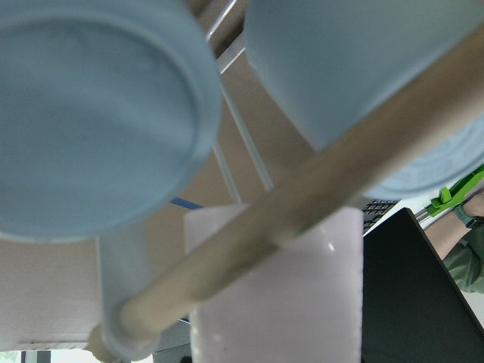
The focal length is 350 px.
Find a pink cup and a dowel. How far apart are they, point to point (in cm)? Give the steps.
Pink cup: pixel (279, 303), depth ≈ 10.0 cm
Dowel: pixel (303, 218), depth ≈ 7.5 cm
Offset in the image plane ≈ 2.7 cm
Depth offset = 10.0 − 7.5 = 2.5 cm
Straight-line distance = √(offset in the image plane² + depth offset²) = √(2.7² + 2.5²) = 3.7 cm
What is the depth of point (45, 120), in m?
0.061
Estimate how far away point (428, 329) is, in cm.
39.1
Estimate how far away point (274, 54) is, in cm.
12.5
